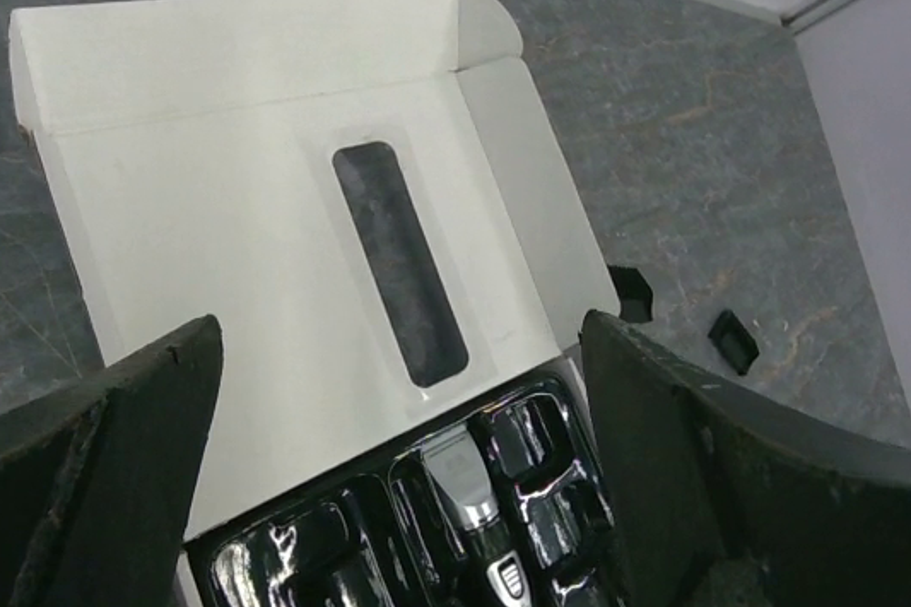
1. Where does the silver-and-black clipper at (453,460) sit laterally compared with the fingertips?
right 3.0 centimeters
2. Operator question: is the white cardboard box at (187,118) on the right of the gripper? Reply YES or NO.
NO
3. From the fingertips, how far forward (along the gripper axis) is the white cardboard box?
20.5 centimeters
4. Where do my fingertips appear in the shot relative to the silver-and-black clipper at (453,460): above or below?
above
